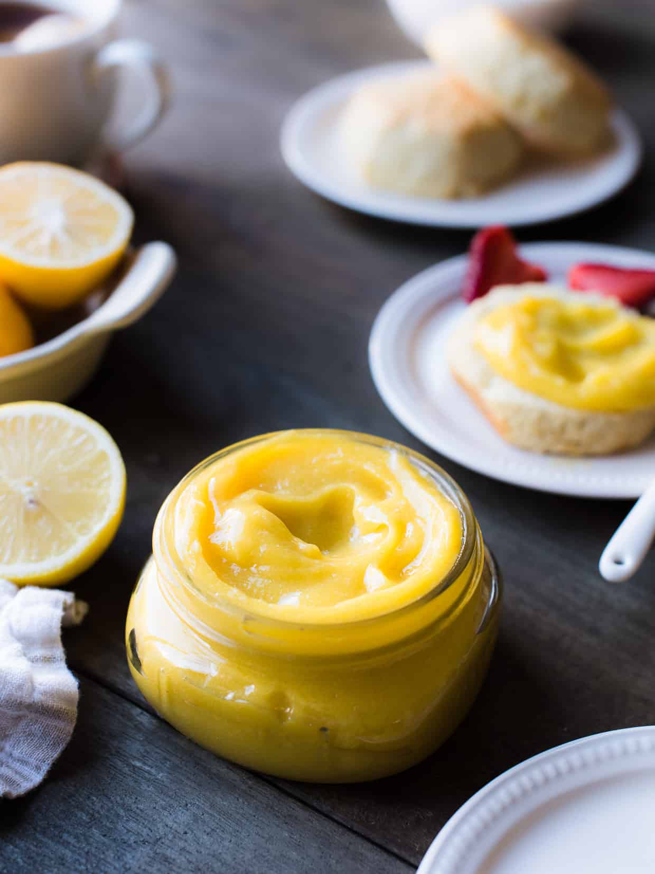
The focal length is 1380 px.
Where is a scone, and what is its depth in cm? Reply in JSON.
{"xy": [426, 137], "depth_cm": 57.1}
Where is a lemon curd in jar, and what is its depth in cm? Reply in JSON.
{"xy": [315, 606], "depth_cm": 34.2}
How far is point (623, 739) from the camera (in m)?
0.351
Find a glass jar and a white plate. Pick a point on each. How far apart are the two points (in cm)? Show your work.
Glass jar: pixel (315, 665), depth ≈ 33.7 cm
White plate: pixel (474, 212), depth ≈ 57.4 cm
Offset in the image plane ≈ 16.3 cm
Depth offset = 57.4 - 33.7 = 23.7 cm
Distance = sqrt(offset in the image plane^2 + depth offset^2) = sqrt(16.3^2 + 23.7^2) = 28.8 cm
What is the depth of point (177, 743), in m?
0.362
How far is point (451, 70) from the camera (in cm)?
59.8
